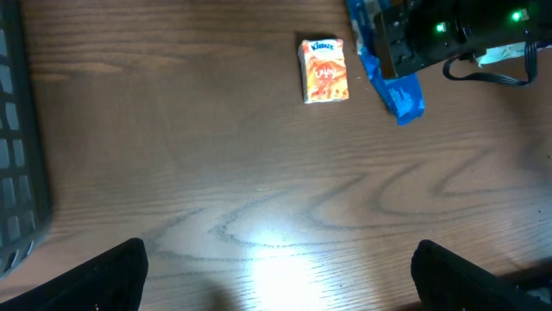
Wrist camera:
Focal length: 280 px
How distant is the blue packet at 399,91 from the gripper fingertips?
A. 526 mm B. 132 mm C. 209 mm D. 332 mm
D.
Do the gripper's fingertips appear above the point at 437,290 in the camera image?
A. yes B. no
A.
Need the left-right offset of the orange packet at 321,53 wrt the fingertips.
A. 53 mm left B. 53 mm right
B.
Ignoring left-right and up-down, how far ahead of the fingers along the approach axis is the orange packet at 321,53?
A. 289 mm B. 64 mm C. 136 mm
A.
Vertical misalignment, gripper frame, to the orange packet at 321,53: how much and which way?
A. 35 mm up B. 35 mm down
A.
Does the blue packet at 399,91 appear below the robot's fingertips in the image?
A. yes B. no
B.
